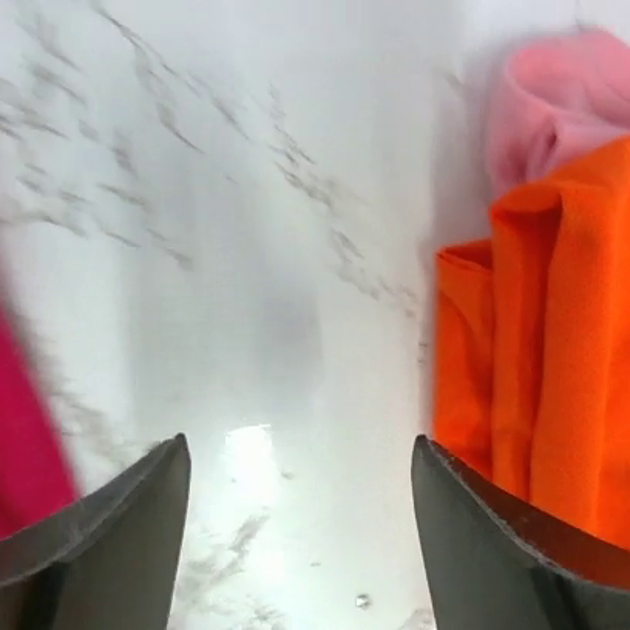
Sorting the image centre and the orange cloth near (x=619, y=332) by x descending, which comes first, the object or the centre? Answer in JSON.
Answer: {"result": "the object"}
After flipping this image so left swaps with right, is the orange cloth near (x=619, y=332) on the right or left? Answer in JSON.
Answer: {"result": "left"}
